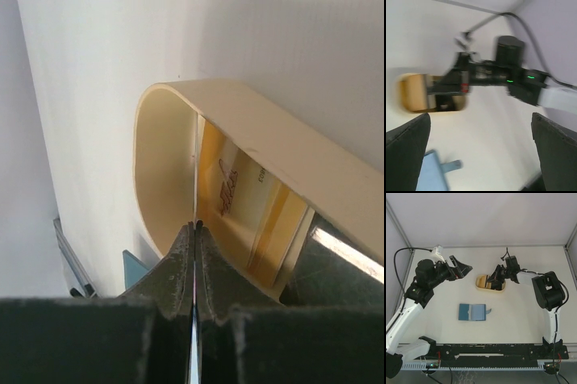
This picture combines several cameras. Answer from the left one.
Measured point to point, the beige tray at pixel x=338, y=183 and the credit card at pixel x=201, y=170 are 101 mm apart.
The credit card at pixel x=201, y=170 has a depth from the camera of 201 mm.
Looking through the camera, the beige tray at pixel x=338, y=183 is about 109 mm away.
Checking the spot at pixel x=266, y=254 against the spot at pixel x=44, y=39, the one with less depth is the spot at pixel x=266, y=254.
